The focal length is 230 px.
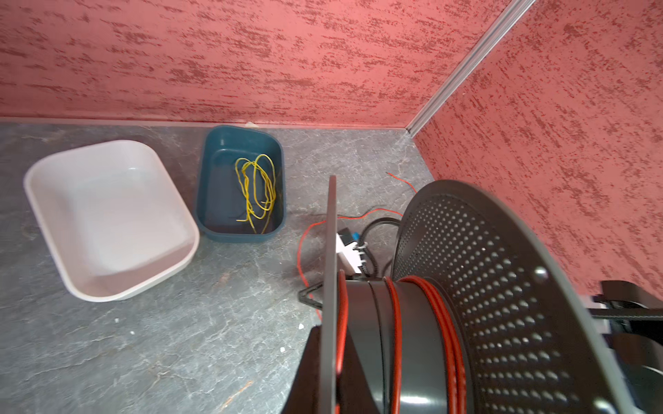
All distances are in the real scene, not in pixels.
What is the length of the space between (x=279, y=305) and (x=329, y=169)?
0.36 m

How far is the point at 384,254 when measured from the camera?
60.1 cm

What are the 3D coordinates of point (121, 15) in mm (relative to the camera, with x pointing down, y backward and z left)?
(-281, -367, 327)

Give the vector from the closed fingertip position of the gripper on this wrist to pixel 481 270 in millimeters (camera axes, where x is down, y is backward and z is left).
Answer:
(-25, -4, -65)

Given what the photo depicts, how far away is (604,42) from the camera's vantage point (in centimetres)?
50.5

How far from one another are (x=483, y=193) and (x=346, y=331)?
3.10 inches

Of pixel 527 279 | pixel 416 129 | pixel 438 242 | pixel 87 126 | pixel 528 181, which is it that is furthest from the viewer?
pixel 416 129

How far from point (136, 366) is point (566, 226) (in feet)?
3.09

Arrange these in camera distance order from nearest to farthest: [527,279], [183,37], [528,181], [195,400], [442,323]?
[527,279] < [442,323] < [195,400] < [183,37] < [528,181]

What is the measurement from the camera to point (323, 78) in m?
0.60

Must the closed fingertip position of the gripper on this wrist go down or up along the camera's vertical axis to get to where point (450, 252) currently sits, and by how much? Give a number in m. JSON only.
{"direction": "up", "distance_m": 0.028}

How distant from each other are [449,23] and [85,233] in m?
0.88

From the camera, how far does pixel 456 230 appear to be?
11.7 centimetres

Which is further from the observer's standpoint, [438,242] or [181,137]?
[181,137]

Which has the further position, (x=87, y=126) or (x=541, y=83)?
(x=541, y=83)

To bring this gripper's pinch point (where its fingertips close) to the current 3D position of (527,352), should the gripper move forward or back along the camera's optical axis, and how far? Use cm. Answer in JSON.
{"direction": "back", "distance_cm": 1.7}

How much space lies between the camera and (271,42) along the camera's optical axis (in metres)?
0.48

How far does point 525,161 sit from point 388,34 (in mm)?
497

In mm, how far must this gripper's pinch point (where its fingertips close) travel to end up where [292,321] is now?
393

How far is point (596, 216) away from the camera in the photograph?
0.55m

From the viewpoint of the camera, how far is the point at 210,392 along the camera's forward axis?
35.8 centimetres

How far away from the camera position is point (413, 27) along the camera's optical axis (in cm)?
56.2

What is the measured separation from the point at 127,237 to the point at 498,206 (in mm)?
523

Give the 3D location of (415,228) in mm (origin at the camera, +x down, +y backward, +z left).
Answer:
(14, -158, -59)

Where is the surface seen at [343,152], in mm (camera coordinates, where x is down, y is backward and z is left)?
(-152, -714, -45)

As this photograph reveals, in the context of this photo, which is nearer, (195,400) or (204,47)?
(195,400)

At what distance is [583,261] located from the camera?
576 mm
